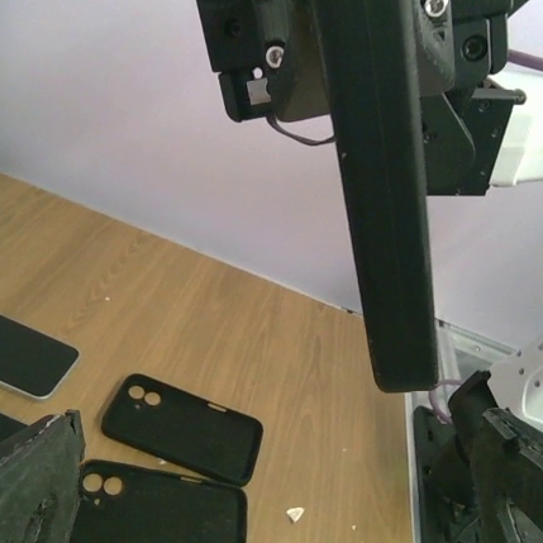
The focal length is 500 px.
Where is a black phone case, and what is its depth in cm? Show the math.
Pixel: (212, 439)
Edge pixels: (112, 401), (256, 457)
Size in the image = √((256 − 112)² + (457 − 401)²) = 155 px
Real size ≈ 15.1 cm
Depth = focal length × real size / size in the image = 500 × 15.1 / 155 = 48.7 cm
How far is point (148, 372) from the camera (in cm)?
53.2
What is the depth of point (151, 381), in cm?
51.3
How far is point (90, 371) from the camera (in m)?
0.508
